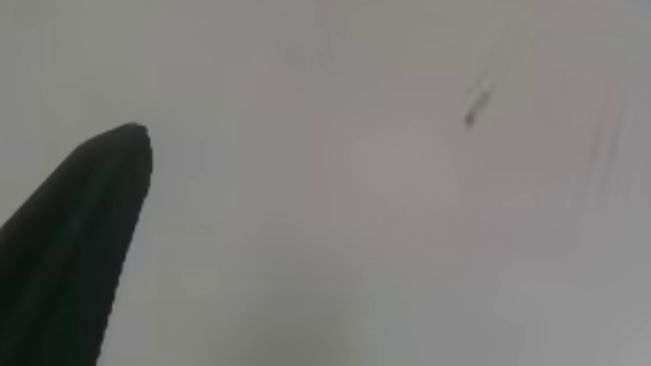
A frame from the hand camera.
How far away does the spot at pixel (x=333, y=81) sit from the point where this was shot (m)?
The spot at pixel (x=333, y=81) sits 0.287 m from the camera.

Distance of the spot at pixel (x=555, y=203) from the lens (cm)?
The z-distance from the camera to the spot at pixel (x=555, y=203) is 26.7 cm.

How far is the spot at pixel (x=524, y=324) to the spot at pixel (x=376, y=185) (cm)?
The spot at pixel (x=376, y=185) lies at a distance from the spot at pixel (x=524, y=324) of about 7.3 cm.

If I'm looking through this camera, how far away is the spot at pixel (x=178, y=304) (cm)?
The range from the camera to the spot at pixel (x=178, y=304) is 26.2 cm.

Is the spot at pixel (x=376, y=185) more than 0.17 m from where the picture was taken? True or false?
True

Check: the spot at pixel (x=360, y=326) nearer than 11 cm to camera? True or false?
False

